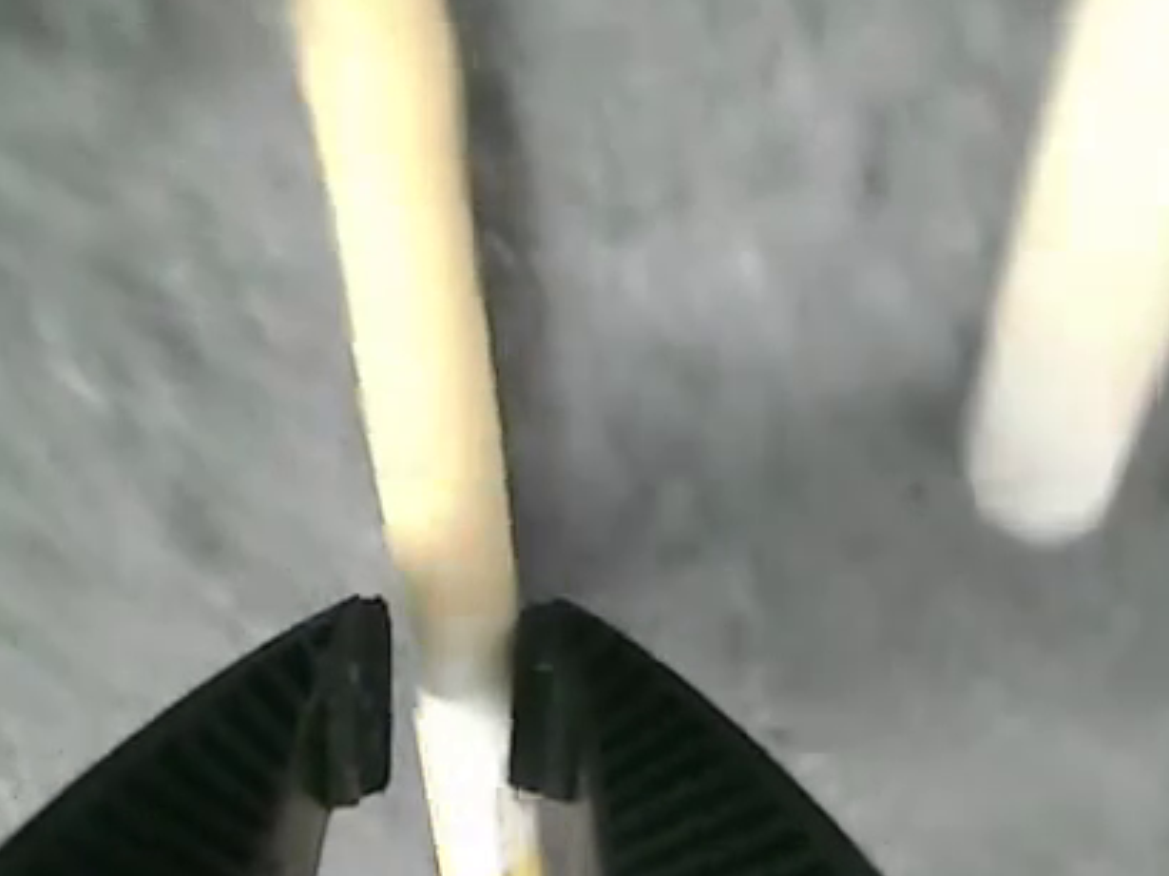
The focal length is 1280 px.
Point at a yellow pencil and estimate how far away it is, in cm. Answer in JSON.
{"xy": [403, 295], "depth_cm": 10.5}
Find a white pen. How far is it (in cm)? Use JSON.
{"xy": [1144, 124], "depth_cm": 9.1}
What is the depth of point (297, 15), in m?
0.097
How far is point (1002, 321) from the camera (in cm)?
10.4
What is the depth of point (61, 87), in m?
0.105
